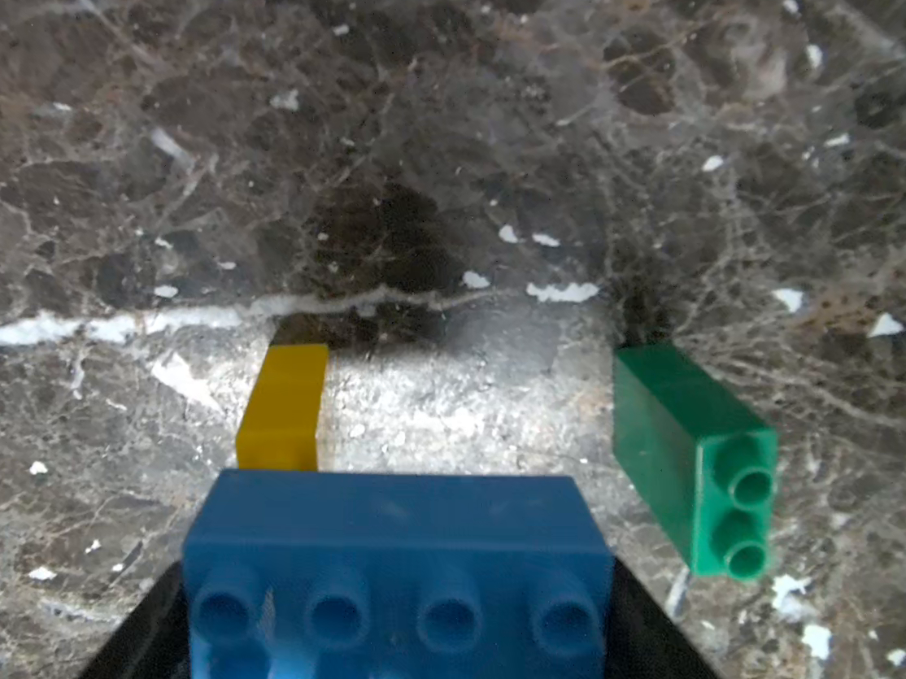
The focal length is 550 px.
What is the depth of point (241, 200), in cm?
13.0
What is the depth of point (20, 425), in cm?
14.5
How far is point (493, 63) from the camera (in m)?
0.122
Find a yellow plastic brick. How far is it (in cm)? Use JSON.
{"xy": [278, 429], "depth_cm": 11.2}
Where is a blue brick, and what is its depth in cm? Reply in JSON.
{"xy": [387, 598], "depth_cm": 7.9}
